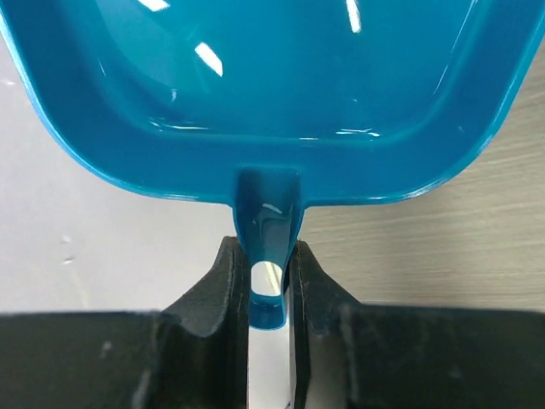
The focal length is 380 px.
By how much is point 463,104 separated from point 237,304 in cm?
7.5

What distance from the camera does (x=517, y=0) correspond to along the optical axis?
0.264ft

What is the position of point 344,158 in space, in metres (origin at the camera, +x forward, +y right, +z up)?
(0.110, 0.021, 0.013)

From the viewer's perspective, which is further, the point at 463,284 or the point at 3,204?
the point at 463,284

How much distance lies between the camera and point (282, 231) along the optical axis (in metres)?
0.118

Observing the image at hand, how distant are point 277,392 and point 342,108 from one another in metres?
0.445

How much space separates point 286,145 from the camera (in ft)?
0.380

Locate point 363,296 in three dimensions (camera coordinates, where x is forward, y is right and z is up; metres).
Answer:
(0.362, 0.087, -0.088)

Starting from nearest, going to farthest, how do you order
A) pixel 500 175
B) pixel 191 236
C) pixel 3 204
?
pixel 3 204 < pixel 500 175 < pixel 191 236

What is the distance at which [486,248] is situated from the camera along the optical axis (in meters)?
0.293

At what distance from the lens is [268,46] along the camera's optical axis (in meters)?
0.105

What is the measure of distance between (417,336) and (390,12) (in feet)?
0.298

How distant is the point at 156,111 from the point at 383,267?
27.8 cm

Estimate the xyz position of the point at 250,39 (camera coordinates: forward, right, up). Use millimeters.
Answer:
(105, -6, 46)

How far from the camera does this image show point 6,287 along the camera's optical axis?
24.3 cm

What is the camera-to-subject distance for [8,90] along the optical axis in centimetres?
25.5

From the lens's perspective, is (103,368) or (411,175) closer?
(103,368)

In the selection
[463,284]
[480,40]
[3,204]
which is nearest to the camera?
[480,40]

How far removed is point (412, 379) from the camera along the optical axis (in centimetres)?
3.1

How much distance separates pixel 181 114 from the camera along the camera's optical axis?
0.382ft

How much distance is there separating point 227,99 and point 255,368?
0.414m

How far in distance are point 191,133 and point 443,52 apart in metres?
0.076
